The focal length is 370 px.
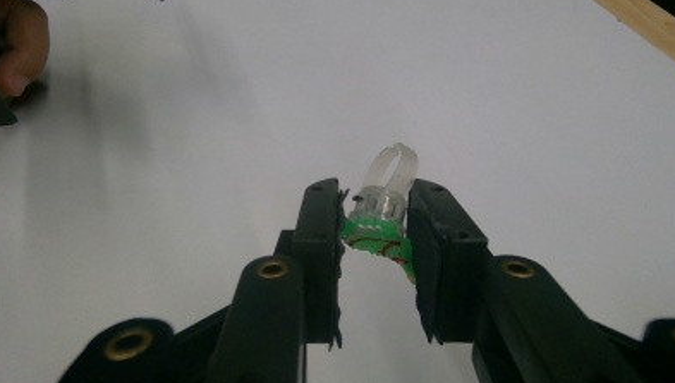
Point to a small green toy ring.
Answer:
[380, 218]

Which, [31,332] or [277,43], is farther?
[277,43]

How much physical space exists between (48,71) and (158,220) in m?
0.155

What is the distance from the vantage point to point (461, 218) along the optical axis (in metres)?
0.079

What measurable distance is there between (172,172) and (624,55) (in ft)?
1.163

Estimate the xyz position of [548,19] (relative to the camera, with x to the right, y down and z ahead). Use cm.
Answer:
(18.7, -15.2, 32.2)

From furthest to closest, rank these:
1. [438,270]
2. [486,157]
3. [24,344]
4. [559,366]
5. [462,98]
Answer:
[462,98], [486,157], [24,344], [438,270], [559,366]

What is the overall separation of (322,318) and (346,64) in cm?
23.6

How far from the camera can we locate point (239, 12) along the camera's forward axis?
30.7cm

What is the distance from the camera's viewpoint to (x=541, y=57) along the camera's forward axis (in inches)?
11.53

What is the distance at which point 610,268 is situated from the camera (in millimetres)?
196

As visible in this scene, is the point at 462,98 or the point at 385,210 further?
the point at 462,98

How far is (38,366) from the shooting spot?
162mm

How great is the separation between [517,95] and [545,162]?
0.061 meters

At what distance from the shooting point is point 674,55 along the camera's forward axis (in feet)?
1.008

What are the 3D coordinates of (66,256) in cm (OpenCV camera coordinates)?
(-13.6, 3.3, 18.8)

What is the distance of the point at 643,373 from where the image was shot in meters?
0.058

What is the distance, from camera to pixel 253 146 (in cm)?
23.2
